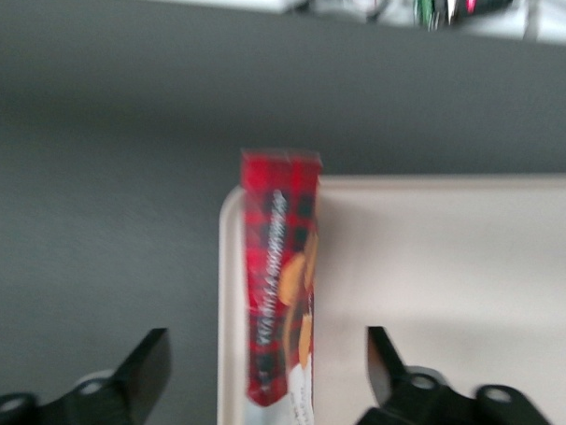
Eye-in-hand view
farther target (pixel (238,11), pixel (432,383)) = pixel (238,11)
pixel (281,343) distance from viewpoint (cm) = 18.4
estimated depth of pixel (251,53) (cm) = 31.6
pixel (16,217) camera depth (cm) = 29.6
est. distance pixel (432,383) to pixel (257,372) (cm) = 10.5
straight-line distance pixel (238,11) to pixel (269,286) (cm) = 26.1
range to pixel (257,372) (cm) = 18.5
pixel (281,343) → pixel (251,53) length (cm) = 24.5
